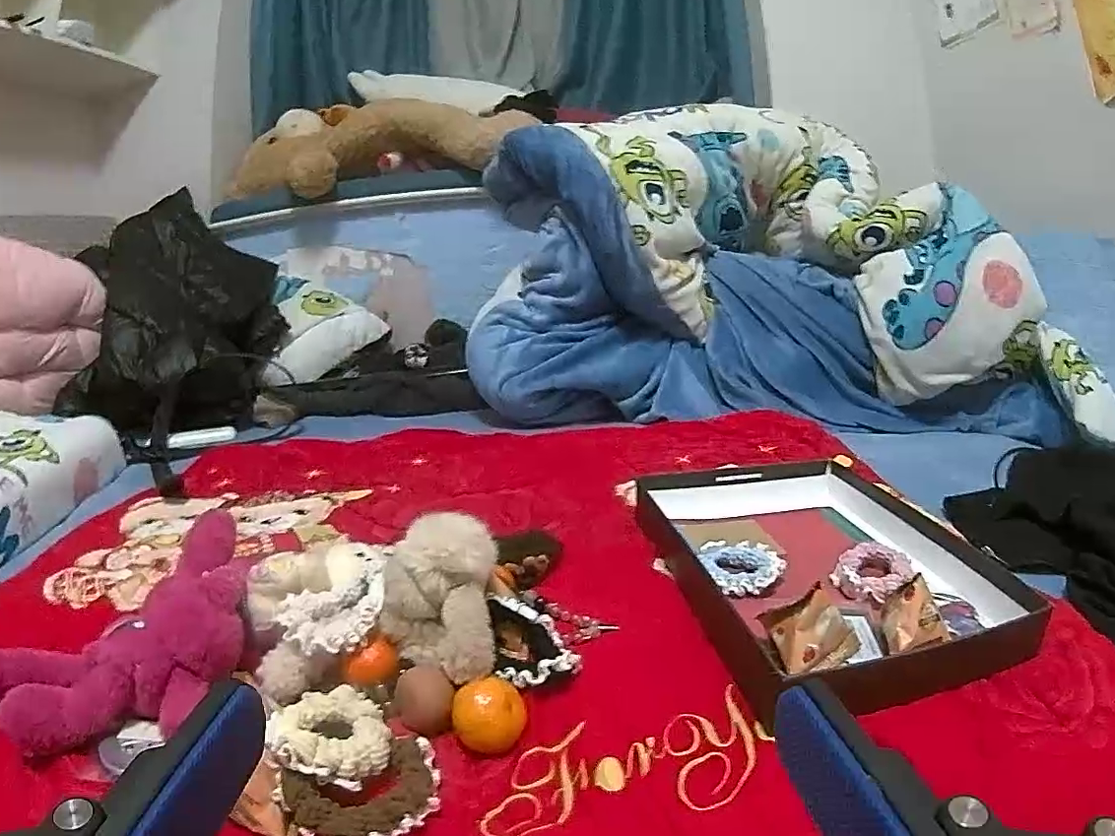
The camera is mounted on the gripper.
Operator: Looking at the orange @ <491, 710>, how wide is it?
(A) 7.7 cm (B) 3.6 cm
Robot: B
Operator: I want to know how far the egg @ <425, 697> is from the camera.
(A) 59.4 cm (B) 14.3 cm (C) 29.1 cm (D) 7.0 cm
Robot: C
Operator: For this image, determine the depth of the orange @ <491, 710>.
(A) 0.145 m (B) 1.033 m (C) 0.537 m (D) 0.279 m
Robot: D
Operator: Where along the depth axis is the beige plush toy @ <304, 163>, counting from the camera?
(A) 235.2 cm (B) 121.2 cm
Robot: B
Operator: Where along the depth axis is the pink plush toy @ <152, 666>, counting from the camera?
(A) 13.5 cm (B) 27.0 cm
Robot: B
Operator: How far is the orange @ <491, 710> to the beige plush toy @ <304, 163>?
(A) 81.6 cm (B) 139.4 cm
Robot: B
